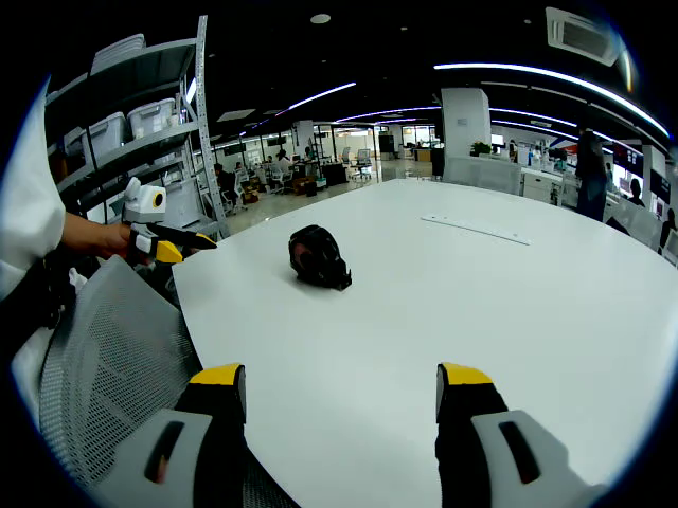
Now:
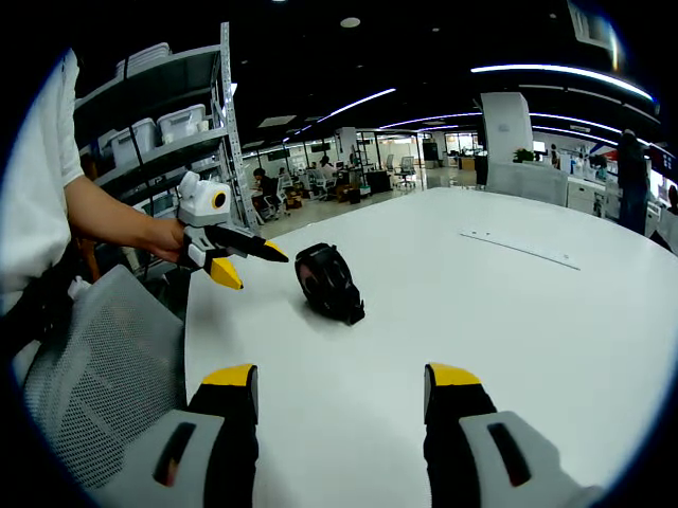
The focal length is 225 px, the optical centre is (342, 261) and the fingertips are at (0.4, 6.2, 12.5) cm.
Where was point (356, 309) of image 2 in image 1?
[344, 277]
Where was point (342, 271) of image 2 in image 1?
[334, 246]
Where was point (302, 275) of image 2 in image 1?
[296, 253]
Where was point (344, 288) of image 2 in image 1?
[334, 260]
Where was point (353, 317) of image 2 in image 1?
[343, 284]
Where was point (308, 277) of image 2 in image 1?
[303, 253]
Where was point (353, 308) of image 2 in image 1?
[342, 277]
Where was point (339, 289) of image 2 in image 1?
[331, 261]
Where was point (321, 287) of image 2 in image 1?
[316, 260]
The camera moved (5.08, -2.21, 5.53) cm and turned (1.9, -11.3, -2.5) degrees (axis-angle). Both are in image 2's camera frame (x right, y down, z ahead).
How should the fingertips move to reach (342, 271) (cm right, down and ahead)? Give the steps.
Match in image 1: (334, 246)
Lens distortion: small
With the camera's turn undone = (334, 246) rotated by (-1.9, 11.3, 2.5) degrees = (379, 254)
Disparity in x = 379 - 342 = 37 px
Pixels from centre = 379 - 342 = 37 px
Depth = (focal length * move right - pixels from centre * move ahead) / disparity = (225 * 5.08 - 37 * 5.53) / 37 = (1143 - 204.61) / 37 = 938.39 / 37 = 25.4 cm
Right of the camera = (x - centre x) * depth / focal length = (342 - 342) * 25.4 / 225 = 0.0 cm
Down from the camera = (y - centre y) * depth / focal length = (271 - 261) * 25.4 / 225 = 1.1 cm
From the fingertips = (right, down, depth) - fingertips = (0.0, 1.1, 25.4) - (0.4, 6.2, 12.5) = (-0.4, -5.1, 12.9) cm
Would closing now pinch that exact spot? no
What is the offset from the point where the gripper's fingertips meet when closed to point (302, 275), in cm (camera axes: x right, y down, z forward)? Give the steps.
Match in image 1: (296, 253)
Lens distortion: small
With the camera's turn undone = (296, 253) rotated by (-1.9, 11.3, 2.5) degrees = (341, 260)
Disparity in x = 341 - 302 = 39 px
Pixels from centre = 341 - 342 = -1 px
Depth = (focal length * move right - pixels from centre * move ahead) / disparity = (225 * 5.08 - (-1) * 5.53) / 39 = (1143 - (-5.53)) / 39 = 1148.53 / 39 = 29.4 cm
Right of the camera: about -5.4 cm
Down from the camera: about 1.8 cm
From the fingertips = (right, down, depth) - fingertips = (-5.4, 1.8, 29.4) - (0.4, 6.2, 12.5) = (-5.8, -4.4, 16.9) cm
Would closing now pinch that exact spot? no
